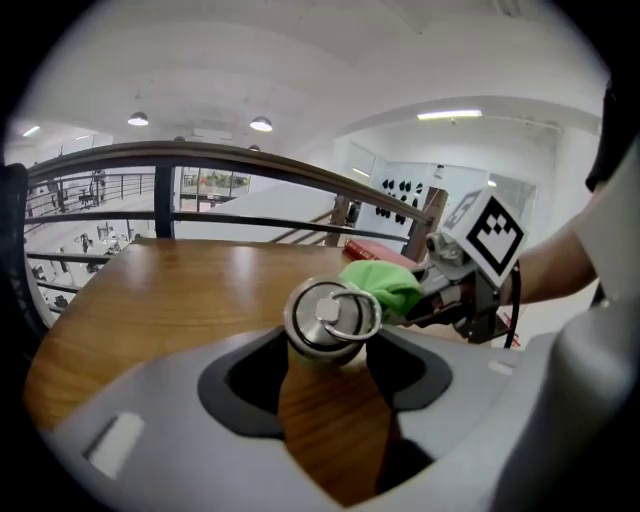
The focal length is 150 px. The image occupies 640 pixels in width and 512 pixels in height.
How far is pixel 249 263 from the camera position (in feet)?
1.089

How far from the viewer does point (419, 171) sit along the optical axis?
2.827 m

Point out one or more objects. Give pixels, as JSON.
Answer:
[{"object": "ring-topped cap", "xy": [331, 314]}]

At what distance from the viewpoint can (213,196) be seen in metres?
4.715

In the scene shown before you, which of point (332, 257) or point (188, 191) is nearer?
point (332, 257)

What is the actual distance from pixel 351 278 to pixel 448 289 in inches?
3.92

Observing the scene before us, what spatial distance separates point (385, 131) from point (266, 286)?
14.926 ft

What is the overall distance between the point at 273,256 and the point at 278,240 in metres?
1.738

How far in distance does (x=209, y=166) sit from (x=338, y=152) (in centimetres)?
331.9

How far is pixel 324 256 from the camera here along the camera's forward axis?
1.582 feet

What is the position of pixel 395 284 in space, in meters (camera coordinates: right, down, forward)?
(0.065, 0.028, 0.123)

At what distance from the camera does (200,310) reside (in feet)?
0.583

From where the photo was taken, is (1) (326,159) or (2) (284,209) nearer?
(2) (284,209)

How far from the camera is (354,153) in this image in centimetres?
322.1

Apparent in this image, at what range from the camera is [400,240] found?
972mm

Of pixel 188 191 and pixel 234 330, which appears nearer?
pixel 234 330

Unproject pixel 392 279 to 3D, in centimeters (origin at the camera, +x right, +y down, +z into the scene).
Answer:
(6.5, 2.4, 13.0)

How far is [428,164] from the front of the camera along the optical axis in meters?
2.605
